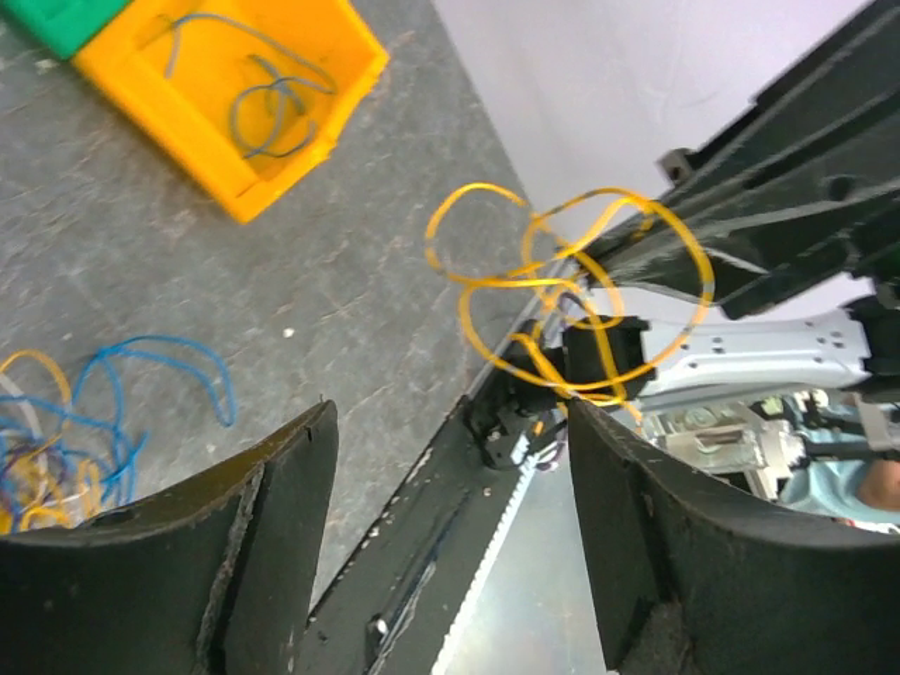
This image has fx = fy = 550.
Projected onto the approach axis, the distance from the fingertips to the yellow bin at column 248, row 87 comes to 32.3 cm.
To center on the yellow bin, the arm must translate left.
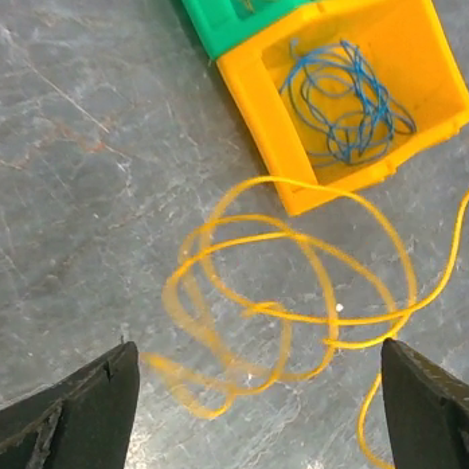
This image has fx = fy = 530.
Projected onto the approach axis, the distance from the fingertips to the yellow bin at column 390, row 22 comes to 36.4 cm.
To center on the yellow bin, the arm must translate right.
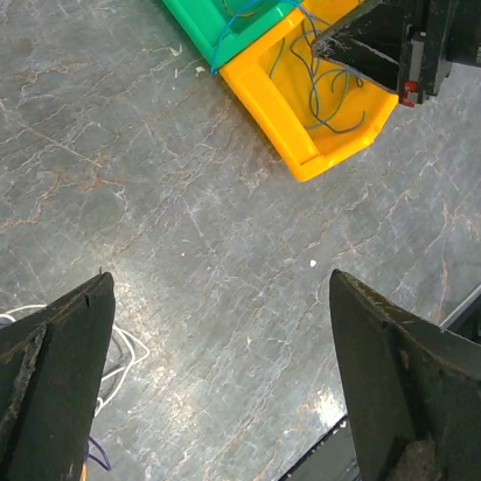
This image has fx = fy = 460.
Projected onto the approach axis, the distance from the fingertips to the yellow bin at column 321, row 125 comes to 26.7 cm.
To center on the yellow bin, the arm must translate right.
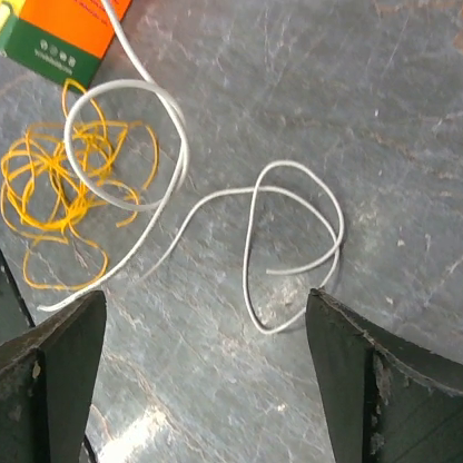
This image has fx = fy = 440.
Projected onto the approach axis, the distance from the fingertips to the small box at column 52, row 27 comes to 19.9 cm.
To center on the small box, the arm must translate left.
